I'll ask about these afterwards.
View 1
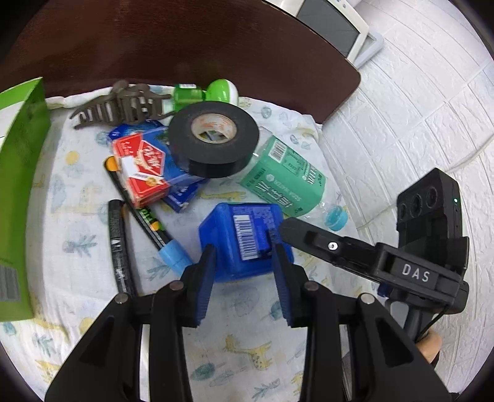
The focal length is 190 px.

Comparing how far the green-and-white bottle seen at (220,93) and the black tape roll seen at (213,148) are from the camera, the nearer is the black tape roll.
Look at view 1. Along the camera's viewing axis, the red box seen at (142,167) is 0.118 m out.
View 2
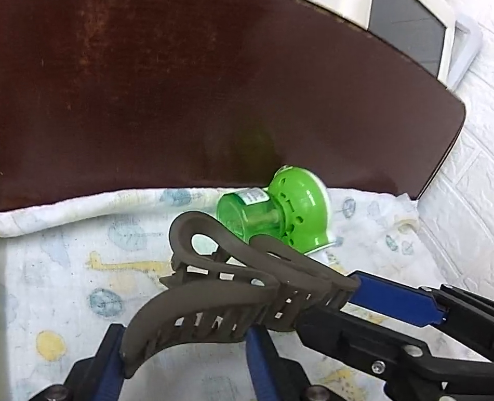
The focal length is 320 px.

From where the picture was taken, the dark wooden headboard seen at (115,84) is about 0.146 m away.
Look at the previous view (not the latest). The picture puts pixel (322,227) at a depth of 0.230 m.
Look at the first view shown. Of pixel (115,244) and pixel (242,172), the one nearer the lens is pixel (115,244).
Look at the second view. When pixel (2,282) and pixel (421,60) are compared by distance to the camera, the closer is pixel (2,282).
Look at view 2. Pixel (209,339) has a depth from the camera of 0.119 m.
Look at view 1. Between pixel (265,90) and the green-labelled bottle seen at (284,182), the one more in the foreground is the green-labelled bottle seen at (284,182).
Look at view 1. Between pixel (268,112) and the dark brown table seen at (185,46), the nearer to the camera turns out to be the dark brown table seen at (185,46).
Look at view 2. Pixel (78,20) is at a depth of 0.114 m.
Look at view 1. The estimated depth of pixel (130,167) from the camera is 0.114 m.
